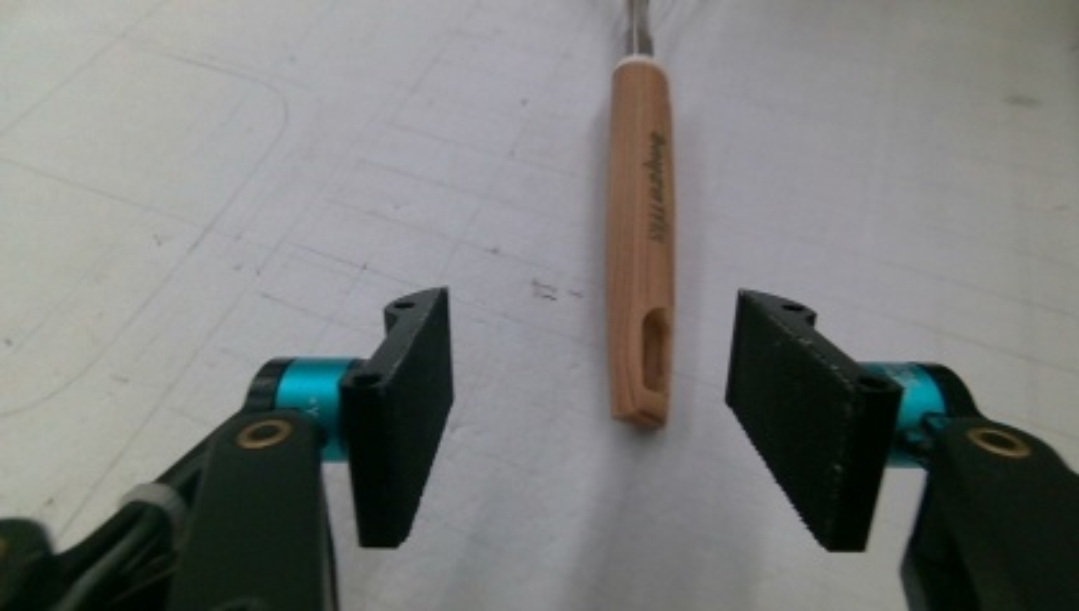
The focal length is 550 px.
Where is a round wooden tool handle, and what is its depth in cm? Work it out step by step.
Position in the image: (642, 159)
Edge pixels: (606, 241), (673, 241)
Size in pixels = 673 - 606 = 67 px
True size ≈ 1.9 cm
Depth = focal length × true size / size in pixels = 550 × 1.9 / 67 = 15.6 cm
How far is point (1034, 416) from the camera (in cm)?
14.7
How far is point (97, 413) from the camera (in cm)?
14.9
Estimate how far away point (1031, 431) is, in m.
0.145
